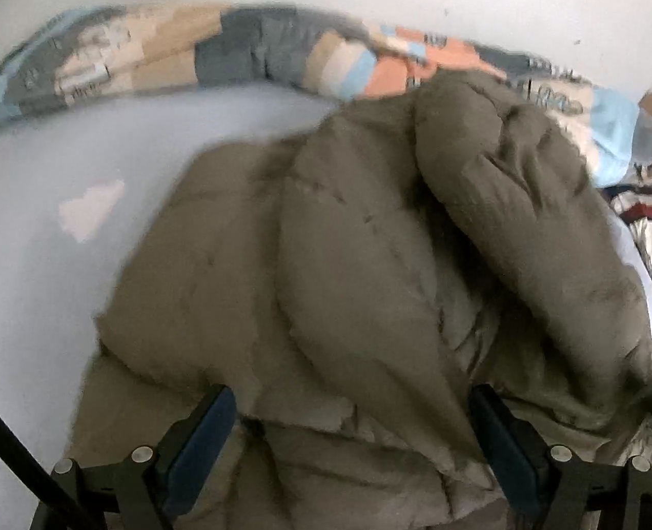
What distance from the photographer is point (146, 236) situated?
0.16m

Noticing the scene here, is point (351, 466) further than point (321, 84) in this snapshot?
No

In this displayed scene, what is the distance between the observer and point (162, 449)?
2.62 inches

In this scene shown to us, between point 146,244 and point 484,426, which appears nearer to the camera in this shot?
point 484,426

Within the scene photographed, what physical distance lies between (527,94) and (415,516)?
0.67 m

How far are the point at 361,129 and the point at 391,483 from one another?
0.16 meters

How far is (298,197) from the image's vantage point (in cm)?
13.1

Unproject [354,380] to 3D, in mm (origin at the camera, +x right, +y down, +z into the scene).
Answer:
(9, 39, 101)

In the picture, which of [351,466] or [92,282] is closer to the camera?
[351,466]

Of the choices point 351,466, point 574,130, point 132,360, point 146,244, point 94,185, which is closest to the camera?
point 351,466

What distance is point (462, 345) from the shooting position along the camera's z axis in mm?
116

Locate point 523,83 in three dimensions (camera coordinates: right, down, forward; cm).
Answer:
(37.1, -37.4, 45.5)

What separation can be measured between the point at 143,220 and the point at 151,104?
0.872 feet

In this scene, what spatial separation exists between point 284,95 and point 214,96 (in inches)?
4.16

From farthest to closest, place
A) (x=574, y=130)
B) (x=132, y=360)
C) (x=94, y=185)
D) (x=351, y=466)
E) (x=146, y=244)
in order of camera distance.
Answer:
(x=574, y=130) → (x=94, y=185) → (x=146, y=244) → (x=132, y=360) → (x=351, y=466)

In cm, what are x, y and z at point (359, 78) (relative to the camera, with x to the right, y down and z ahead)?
(4.1, -26.8, 39.2)

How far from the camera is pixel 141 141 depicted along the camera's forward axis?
311mm

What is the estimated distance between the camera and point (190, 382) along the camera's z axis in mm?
120

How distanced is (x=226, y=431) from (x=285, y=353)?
0.124 feet

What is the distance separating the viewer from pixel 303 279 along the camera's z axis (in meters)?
0.11

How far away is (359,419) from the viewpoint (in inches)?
4.21

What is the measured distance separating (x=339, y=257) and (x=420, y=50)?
0.49 m

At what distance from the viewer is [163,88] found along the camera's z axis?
0.39m
